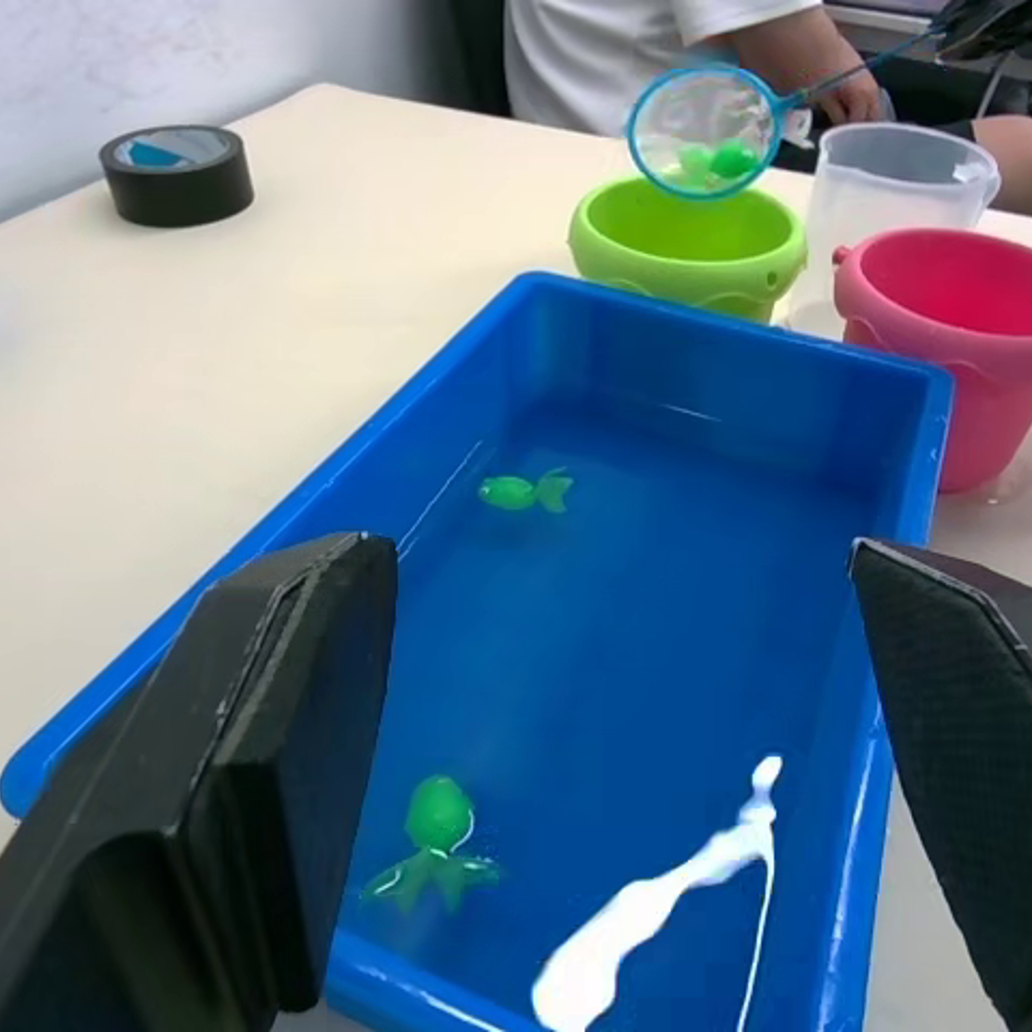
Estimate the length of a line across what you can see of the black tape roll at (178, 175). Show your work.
Physical size ≈ 8.8 cm
Opposite edges: (108, 186), (246, 166)
Apparent size = √((246 − 108)² + (186 − 166)²) = 139 px
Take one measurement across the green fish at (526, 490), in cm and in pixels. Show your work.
Physical size ≈ 3.6 cm
Opposite edges: (478, 490), (566, 490)
Apparent size = 566 − 478 = 88 px
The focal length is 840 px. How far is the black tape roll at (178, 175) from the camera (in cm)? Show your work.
Distance = focal length × physical size / apparent size = 840 × 8.8 / 139 = 53.2 cm
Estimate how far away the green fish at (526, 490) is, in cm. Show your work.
Distance = focal length × physical size / apparent size = 840 × 3.6 / 88 = 34.4 cm
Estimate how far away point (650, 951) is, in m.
0.204
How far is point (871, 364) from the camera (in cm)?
31.7
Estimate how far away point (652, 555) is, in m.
0.322
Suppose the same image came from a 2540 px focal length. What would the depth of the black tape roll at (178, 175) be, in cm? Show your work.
Distance = focal length × physical size / apparent size = 2540 × 8.8 / 139 = 160.8 cm
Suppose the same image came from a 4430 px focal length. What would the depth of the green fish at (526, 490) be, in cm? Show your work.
Distance = focal length × physical size / apparent size = 4430 × 3.6 / 88 = 181.2 cm
